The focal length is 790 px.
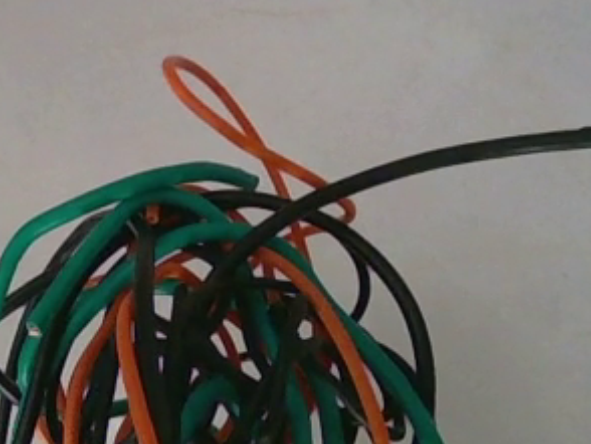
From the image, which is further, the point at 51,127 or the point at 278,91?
the point at 51,127

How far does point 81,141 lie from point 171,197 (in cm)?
13.8

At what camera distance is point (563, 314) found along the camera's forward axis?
0.592 feet

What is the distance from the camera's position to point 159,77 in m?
0.23

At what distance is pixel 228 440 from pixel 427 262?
102 mm

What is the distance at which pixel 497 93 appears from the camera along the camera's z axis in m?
0.20

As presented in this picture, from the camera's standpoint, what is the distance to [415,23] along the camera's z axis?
0.21 meters

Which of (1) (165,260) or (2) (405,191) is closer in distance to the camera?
(1) (165,260)

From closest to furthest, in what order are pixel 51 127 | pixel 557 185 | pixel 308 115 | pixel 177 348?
pixel 177 348 < pixel 557 185 < pixel 308 115 < pixel 51 127

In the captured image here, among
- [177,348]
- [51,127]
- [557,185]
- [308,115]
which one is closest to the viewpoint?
[177,348]

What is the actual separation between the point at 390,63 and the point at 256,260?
0.11m

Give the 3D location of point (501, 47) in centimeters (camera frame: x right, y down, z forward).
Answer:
(4.8, -4.1, 19.7)

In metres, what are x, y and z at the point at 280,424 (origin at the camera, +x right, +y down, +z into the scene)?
(-0.002, 0.027, 0.105)

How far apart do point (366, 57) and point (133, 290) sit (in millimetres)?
128

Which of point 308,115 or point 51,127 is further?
point 51,127

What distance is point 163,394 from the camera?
8.8 centimetres

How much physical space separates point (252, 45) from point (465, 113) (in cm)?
6.3

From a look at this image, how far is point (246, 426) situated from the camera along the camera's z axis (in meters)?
0.10

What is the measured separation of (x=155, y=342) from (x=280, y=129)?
129mm

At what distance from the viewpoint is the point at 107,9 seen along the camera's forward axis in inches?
9.71

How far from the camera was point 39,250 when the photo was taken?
0.24 m

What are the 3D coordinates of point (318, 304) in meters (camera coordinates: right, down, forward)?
(0.003, 0.012, 0.113)

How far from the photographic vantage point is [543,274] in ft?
0.60
